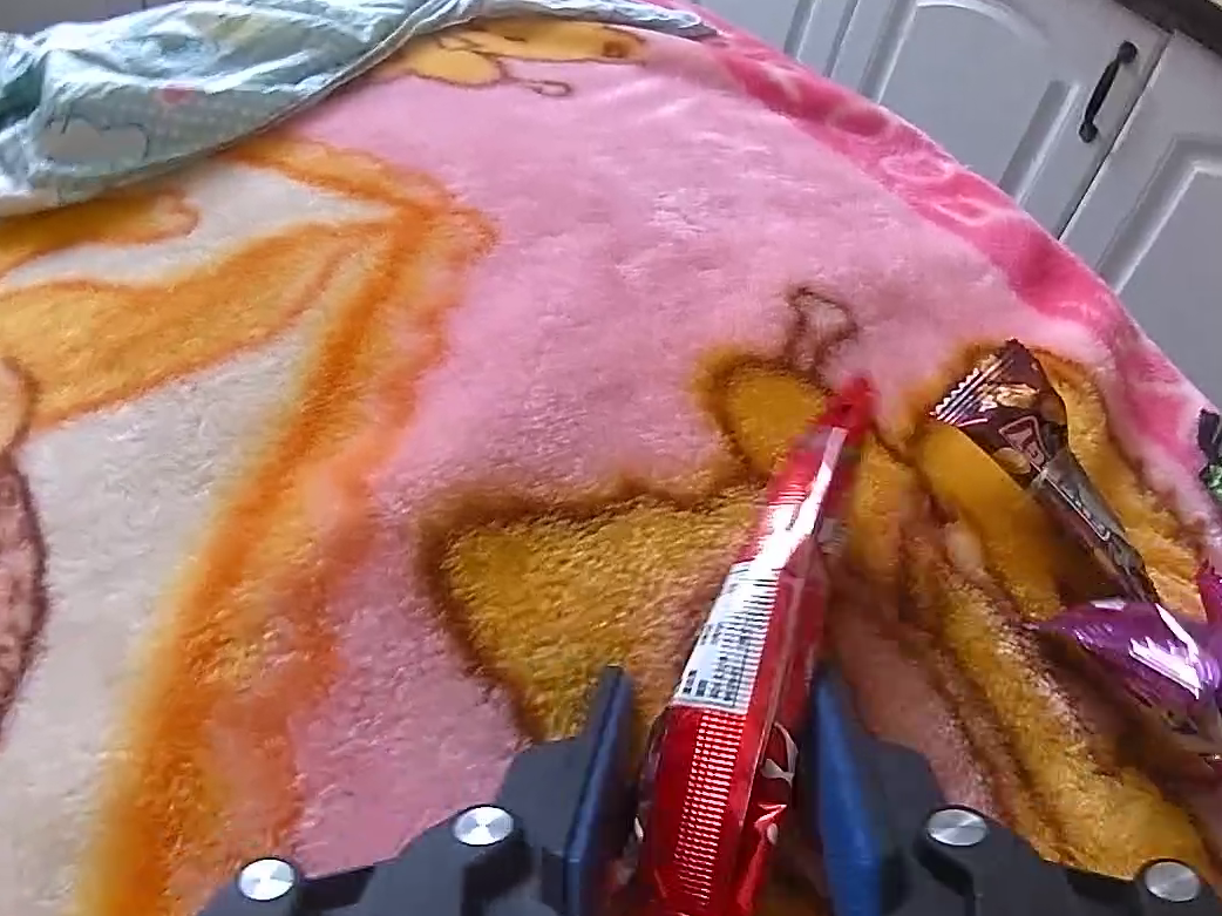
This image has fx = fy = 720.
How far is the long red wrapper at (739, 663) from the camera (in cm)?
11.7
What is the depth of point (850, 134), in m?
0.306
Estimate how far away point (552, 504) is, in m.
0.142
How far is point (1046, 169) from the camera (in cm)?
69.0
